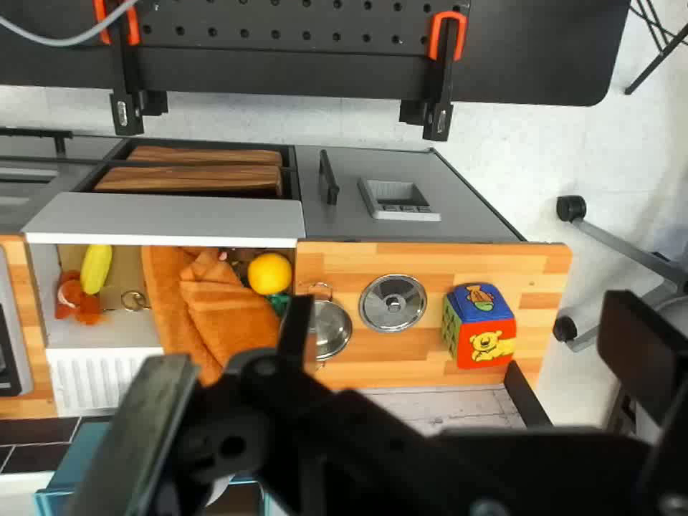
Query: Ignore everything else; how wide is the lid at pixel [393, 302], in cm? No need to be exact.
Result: It measures about 9 cm.
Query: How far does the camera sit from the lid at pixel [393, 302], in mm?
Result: Somewhere near 720 mm.
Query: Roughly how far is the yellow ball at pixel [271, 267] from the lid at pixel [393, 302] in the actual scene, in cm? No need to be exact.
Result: Somewhere around 17 cm.
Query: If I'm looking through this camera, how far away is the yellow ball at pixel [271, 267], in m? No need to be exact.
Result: 0.71 m from the camera.
